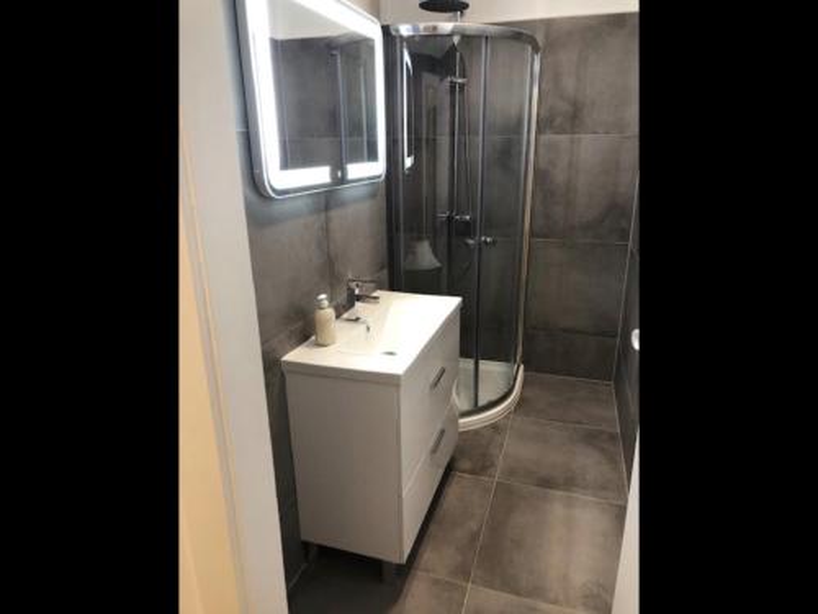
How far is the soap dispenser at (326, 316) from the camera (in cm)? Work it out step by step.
Edges: (325, 293), (325, 346)
Real span: about 16.9 cm
Span in the image = 346 - 293 = 53 px
Focal length: about 480 px
Depth = focal length * real span / span in the image = 480 * 16.9 / 53 = 153.1 cm
